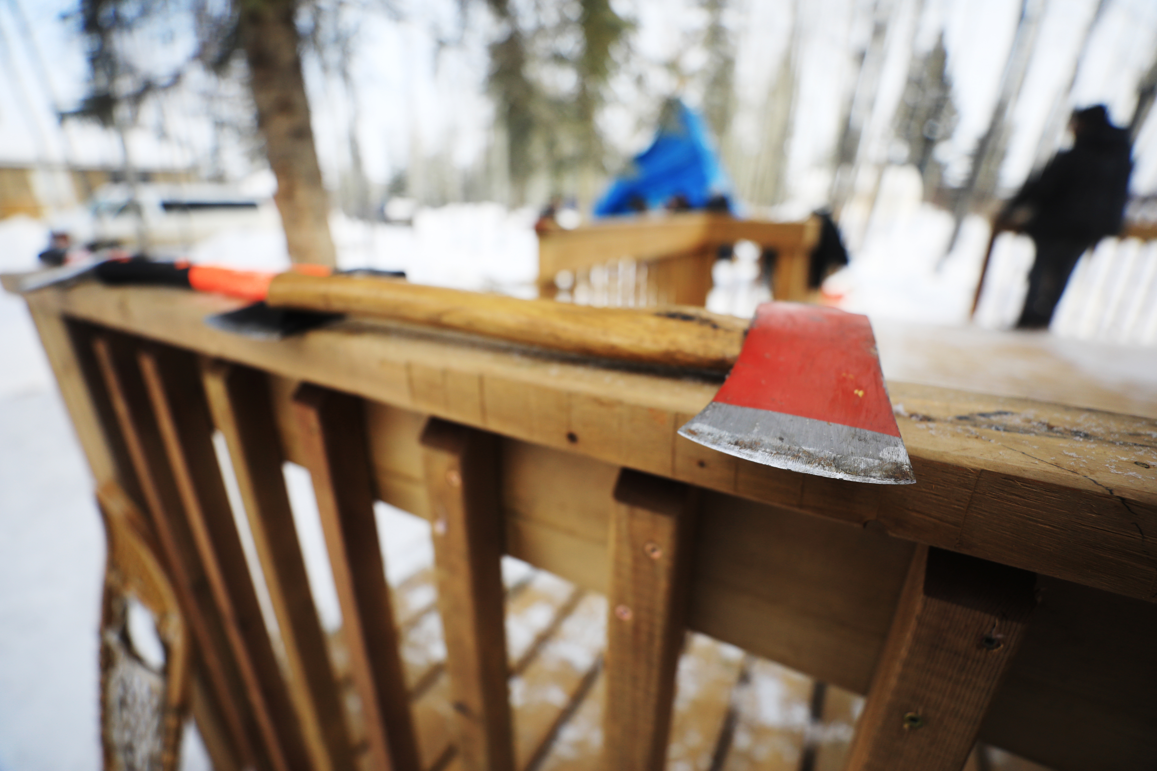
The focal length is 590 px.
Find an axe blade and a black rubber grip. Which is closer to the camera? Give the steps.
Axe blade: at (807, 398), depth ≈ 40.4 cm
Black rubber grip: at (142, 273), depth ≈ 79.8 cm
Comparison: 40.4 < 79.8
Closer: axe blade
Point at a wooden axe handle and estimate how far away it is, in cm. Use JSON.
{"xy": [526, 318], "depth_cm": 51.2}
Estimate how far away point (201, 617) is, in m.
1.162
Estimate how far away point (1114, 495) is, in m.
0.334
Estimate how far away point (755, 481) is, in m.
0.421
